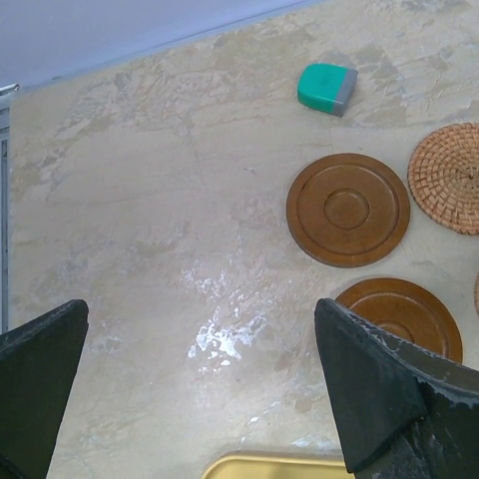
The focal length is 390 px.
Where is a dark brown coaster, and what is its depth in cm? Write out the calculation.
Location: (348, 202)
Edge pixels: (286, 210), (409, 210)
Size in pixels = 409 - 286 = 123 px
Physical size ~ 10.9 cm
Distance = focal length * physical size / size in pixels = 390 * 10.9 / 123 = 34.6 cm
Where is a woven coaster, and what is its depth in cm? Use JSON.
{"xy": [470, 170], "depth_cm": 34.7}
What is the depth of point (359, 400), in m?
0.102
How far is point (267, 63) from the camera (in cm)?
42.7
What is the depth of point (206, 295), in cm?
37.0
